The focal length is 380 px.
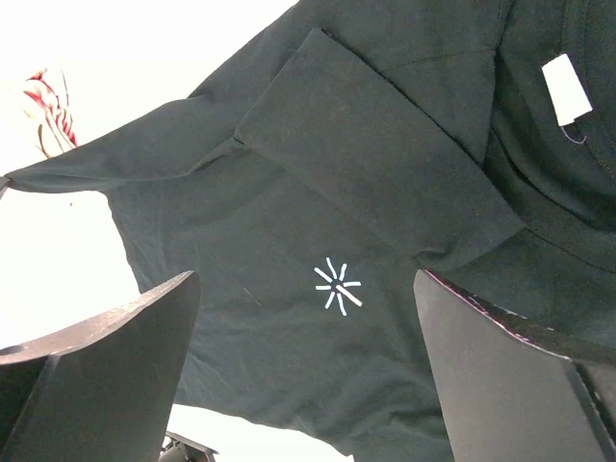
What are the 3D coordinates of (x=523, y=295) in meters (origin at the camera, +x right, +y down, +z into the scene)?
(0.132, 0.037, 0.230)

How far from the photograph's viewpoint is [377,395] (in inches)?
12.95

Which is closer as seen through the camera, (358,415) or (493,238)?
(493,238)

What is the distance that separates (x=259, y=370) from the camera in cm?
45.3

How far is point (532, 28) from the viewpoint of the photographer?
18.7 cm

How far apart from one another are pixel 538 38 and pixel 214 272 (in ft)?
1.292

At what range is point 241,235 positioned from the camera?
16.19 inches

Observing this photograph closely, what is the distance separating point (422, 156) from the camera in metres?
0.248

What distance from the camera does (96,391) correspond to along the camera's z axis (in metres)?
0.080

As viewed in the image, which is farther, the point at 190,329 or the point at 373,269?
the point at 373,269

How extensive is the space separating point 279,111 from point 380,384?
0.251m

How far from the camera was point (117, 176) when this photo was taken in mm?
457

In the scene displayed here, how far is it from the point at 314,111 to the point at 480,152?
0.436ft

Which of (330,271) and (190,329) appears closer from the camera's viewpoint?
(190,329)

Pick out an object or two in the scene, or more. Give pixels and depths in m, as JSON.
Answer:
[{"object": "white neck tag", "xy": [566, 87], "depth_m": 0.183}, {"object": "starburst", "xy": [336, 286], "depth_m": 0.335}]

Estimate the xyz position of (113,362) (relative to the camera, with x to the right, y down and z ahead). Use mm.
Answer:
(-46, 29, 87)

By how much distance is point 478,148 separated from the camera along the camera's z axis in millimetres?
220

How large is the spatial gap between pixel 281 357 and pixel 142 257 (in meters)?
0.317
